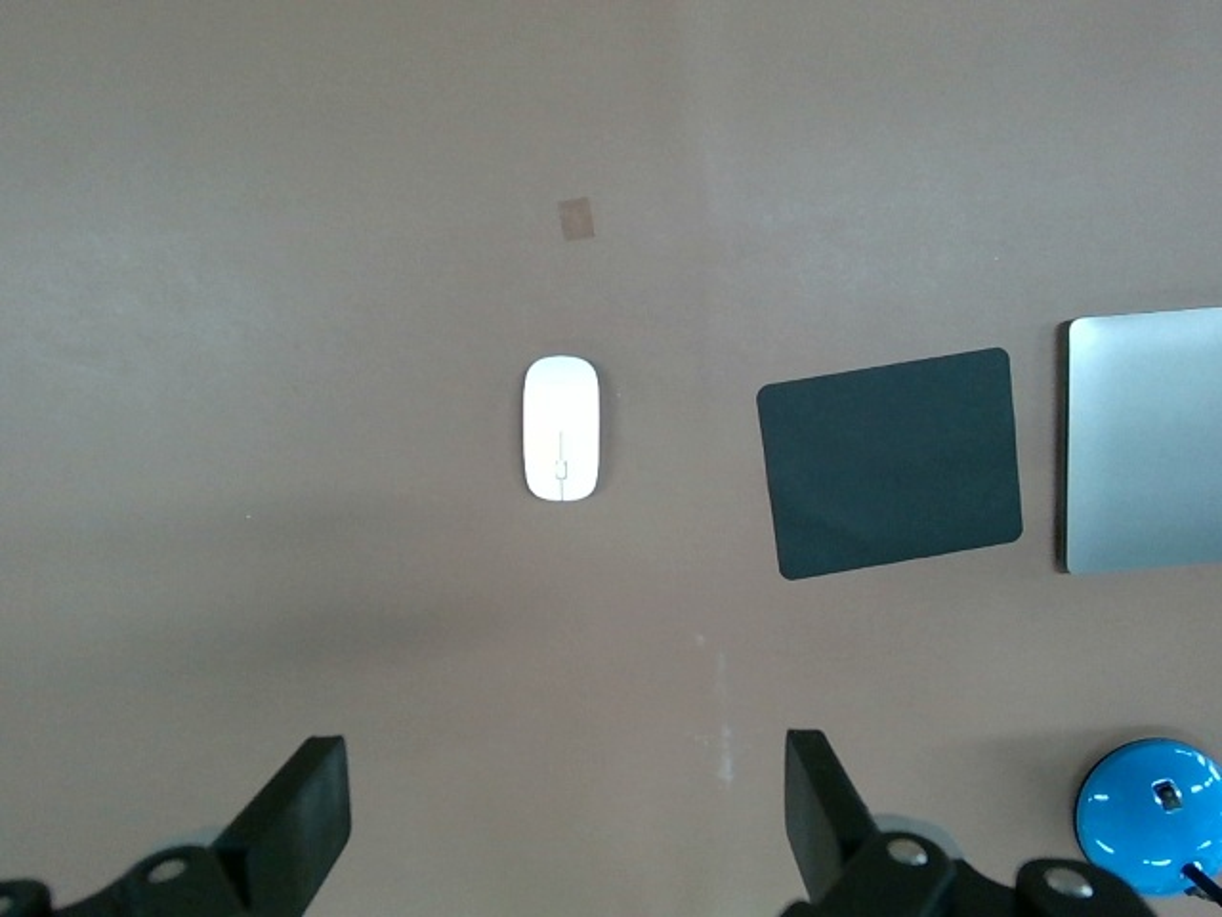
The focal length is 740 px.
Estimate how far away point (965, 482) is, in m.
0.60
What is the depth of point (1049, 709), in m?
0.64
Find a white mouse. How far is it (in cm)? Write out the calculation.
Pixel: (562, 383)
Edge pixels: (561, 356), (561, 499)
Size in the image = 499 − 356 = 143 px
Actual size ≈ 11.0 cm
Depth = focal length × actual size ÷ size in the image = 740 × 11.0 ÷ 143 = 56.9 cm
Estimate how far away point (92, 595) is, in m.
0.59
